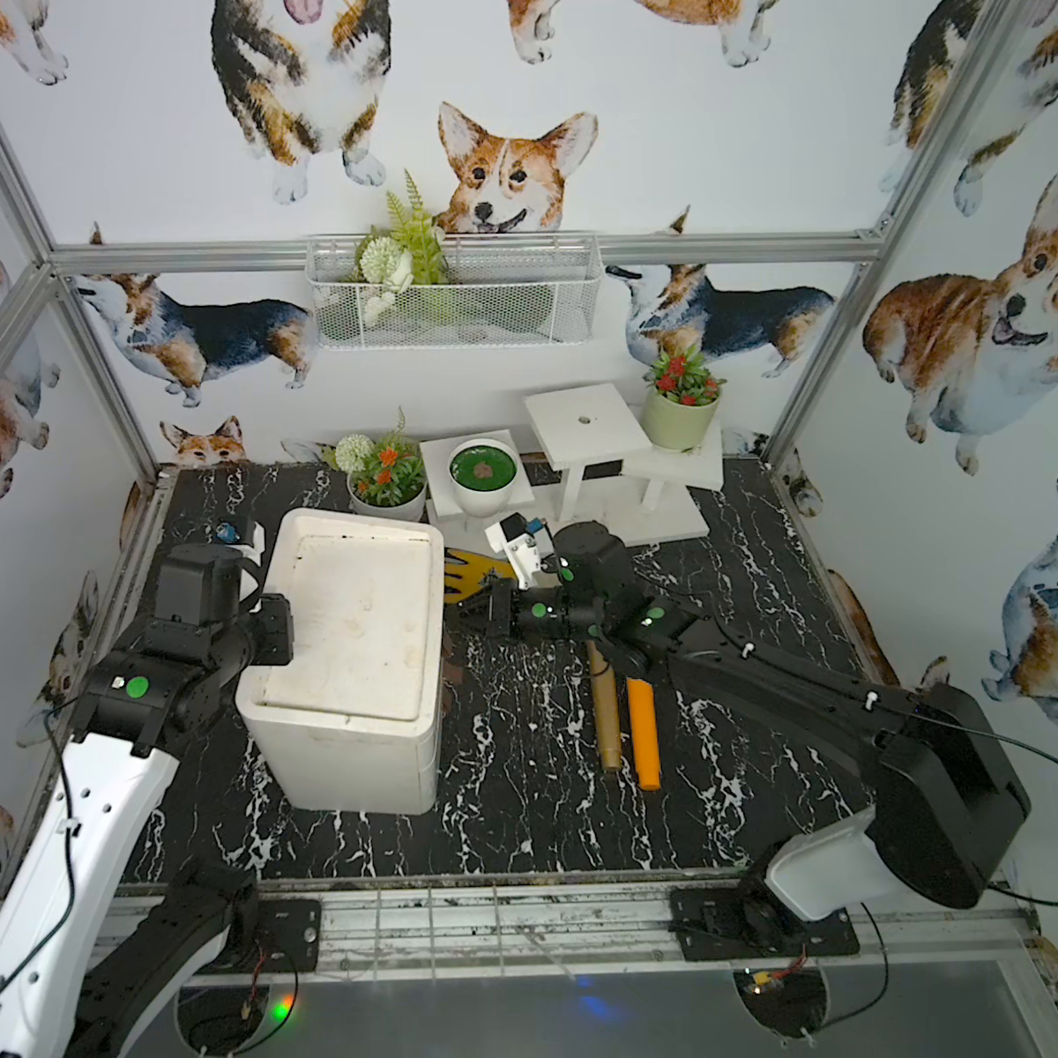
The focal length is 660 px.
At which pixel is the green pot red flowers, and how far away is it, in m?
(681, 397), 0.972 m
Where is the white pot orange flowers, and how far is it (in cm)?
(387, 475), 97.7 cm
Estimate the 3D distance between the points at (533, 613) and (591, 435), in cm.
36.5
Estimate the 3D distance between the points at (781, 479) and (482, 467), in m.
0.70
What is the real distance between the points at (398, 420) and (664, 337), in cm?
46.0
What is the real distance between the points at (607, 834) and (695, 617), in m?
0.37
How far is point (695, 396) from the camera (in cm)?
97.1
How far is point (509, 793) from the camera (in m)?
0.86
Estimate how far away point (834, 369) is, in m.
1.09
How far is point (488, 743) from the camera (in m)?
0.90
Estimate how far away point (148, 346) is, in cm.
107.1
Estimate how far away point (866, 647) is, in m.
1.04
